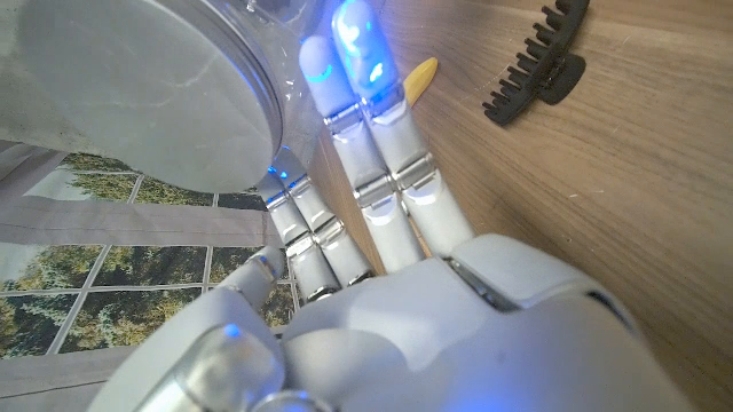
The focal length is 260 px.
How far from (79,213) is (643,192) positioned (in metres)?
0.96

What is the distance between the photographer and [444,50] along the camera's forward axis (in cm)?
38.5

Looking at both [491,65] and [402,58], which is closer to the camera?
[491,65]

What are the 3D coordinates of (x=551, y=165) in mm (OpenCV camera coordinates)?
(180, -40, 241)

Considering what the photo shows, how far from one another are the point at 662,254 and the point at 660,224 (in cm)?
1.9

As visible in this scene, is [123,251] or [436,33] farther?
[123,251]

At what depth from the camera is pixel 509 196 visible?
275mm

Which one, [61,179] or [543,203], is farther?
[61,179]

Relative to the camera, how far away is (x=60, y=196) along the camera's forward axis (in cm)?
62.3

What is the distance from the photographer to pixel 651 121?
18.5 cm

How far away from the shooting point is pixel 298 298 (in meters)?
0.64

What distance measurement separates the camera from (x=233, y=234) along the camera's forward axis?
2.356 feet

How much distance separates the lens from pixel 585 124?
0.22m

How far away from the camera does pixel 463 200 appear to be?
33.0 centimetres

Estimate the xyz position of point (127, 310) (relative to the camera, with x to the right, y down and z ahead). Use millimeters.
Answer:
(-440, 171, 484)

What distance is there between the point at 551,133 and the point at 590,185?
2.29 inches

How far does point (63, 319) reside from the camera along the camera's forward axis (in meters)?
0.44

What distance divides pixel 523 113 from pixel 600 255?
0.472 feet

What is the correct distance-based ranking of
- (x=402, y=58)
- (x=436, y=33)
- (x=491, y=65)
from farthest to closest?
(x=402, y=58) > (x=436, y=33) > (x=491, y=65)

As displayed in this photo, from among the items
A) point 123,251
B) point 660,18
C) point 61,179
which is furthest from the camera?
point 61,179

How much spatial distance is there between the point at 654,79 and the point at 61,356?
773 mm

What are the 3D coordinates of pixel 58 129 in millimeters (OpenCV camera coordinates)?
(-880, -220, 749)

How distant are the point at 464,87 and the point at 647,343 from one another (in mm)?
297
